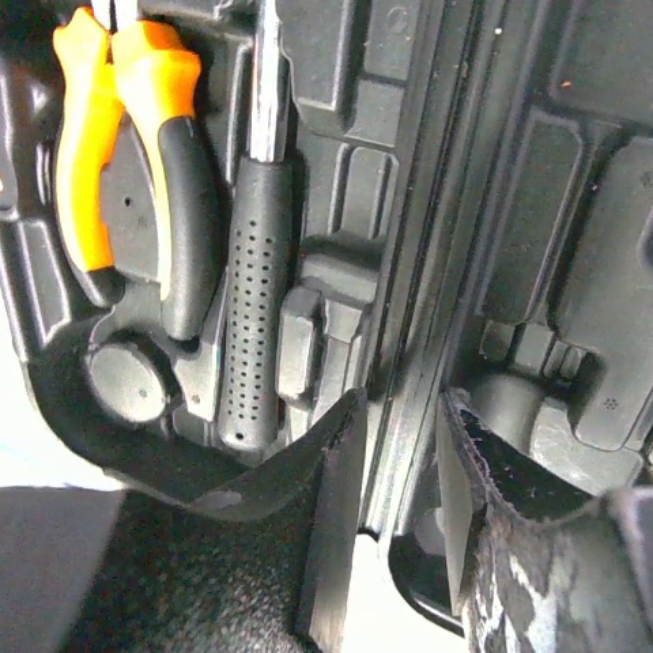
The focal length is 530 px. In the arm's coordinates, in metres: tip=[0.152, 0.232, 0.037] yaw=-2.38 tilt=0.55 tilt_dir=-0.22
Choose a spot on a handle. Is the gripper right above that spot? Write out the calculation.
Handle: at (155, 71)
Spot straight below the gripper: (403, 394)
Error right in the picture ≈ -0.070 m
Error up in the picture ≈ 0.085 m
Picture right, in the arm's axes = (cos(yaw), sin(yaw)) = (cos(-2.38), sin(-2.38)) = (-0.724, -0.690)
Picture up, in the arm's axes = (-sin(yaw), cos(yaw)) = (0.690, -0.724)
Move = error right × picture right + error up × picture up = -0.070 × (-0.724, -0.690) + 0.085 × (0.690, -0.724) = (0.109, -0.013) m
New position = tip + move = (0.152, 0.232) + (0.109, -0.013) = (0.261, 0.219) m
Distance to move = √(0.109² + (-0.013)²) = 0.110 m
Lined up (within 0.02 m)? 0.110 ≥ 0.02, so no
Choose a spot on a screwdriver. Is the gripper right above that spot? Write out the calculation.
Screwdriver: at (260, 230)
Spot straight below the gripper: (403, 394)
Error right in the picture ≈ -0.047 m
Error up in the picture ≈ 0.042 m
Picture right, in the arm's axes = (cos(yaw), sin(yaw)) = (cos(-2.38), sin(-2.38)) = (-0.724, -0.690)
Picture up, in the arm's axes = (-sin(yaw), cos(yaw)) = (0.690, -0.724)
Move = error right × picture right + error up × picture up = -0.047 × (-0.724, -0.690) + 0.042 × (0.690, -0.724) = (0.063, 0.002) m
New position = tip + move = (0.152, 0.232) + (0.063, 0.002) = (0.215, 0.234) m
Distance to move = √(0.063² + 0.002²) = 0.063 m
Lined up (within 0.02 m)? 0.063 ≥ 0.02, so no
